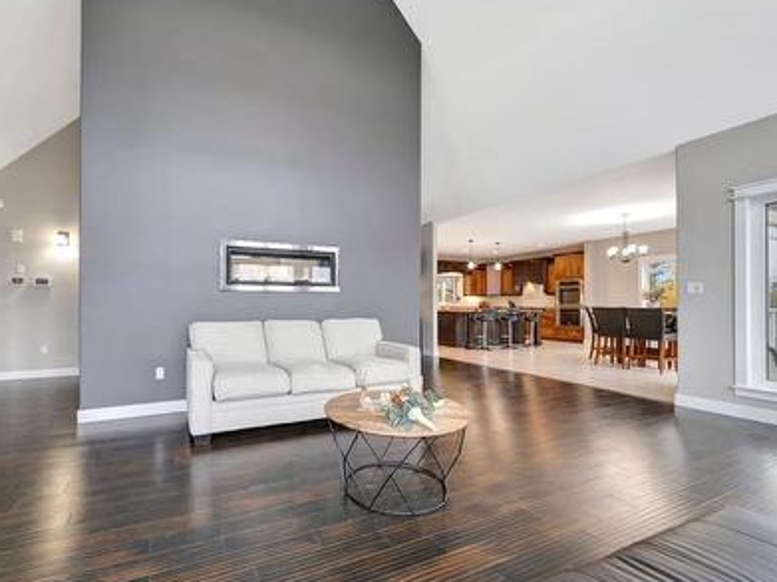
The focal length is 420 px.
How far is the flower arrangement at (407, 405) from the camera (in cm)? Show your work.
Edge pixels: (382, 405), (440, 405)
Physical size ≈ 29.5 cm
Size in pixels = 440 - 382 = 58 px
Distance = focal length · physical size / size in pixels = 420 · 29.5 / 58 = 213.6 cm
